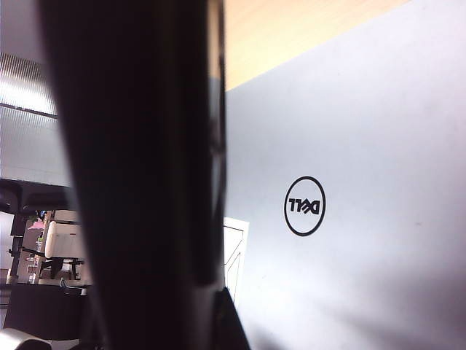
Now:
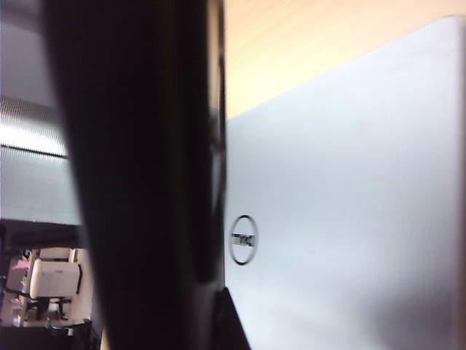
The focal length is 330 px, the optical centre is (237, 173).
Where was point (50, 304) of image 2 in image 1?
[64, 264]
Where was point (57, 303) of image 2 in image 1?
[70, 264]
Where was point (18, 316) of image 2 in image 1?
[33, 274]
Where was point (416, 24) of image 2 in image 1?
out of view
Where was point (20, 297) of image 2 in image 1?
[36, 256]
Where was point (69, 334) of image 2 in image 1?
[82, 294]
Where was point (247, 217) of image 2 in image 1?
[310, 179]
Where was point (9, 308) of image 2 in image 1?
[25, 265]
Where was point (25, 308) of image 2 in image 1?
[40, 266]
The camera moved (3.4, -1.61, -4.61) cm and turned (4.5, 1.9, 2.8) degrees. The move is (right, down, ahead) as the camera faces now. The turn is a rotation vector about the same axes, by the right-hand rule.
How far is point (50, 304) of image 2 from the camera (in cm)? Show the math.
Same point in image 1: (64, 264)
Lens distortion: small
Without the rotation = (64, 264) rotated by (-4.5, -1.9, -2.8) degrees = (50, 304)
Disparity in x = 50 − 50 = 0 px, too small to triangulate
Depth by eye ≈ 426.2 cm
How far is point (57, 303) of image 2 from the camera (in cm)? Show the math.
Same point in image 1: (70, 264)
Lens distortion: small
Without the rotation = (70, 264) rotated by (-4.5, -1.9, -2.8) degrees = (57, 303)
Disparity in x = 57 − 57 = 0 px, too small to triangulate
Depth by eye ≈ 423.4 cm
